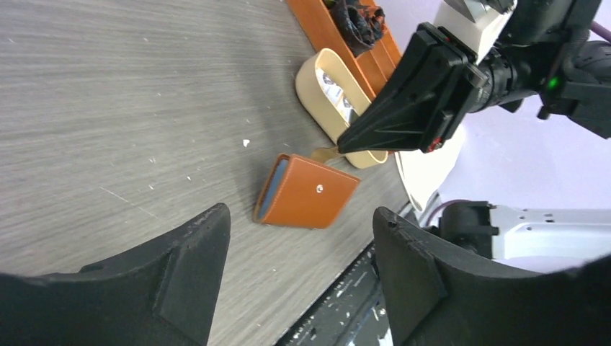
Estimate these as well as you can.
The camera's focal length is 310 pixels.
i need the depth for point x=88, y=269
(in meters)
0.076 m
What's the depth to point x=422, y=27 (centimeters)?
25.9 cm
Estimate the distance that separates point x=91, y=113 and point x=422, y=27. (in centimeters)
26.8 cm
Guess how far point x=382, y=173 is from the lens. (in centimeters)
57.0 cm
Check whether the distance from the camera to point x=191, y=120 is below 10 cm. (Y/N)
N
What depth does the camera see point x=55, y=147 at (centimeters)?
20.2 cm
